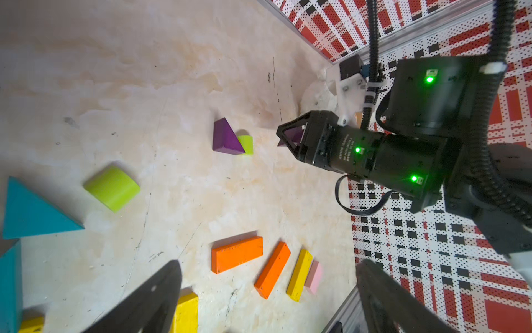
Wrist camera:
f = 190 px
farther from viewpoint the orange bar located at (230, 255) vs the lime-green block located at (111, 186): orange bar
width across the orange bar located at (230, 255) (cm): 3.3
